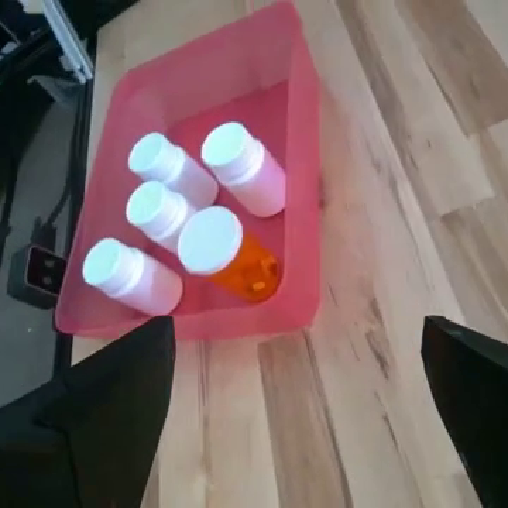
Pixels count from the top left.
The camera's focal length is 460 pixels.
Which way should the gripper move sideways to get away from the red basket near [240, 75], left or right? right
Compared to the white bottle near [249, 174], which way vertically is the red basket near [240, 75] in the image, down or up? up
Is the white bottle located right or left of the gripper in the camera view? left
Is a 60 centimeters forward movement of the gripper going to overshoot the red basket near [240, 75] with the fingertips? yes
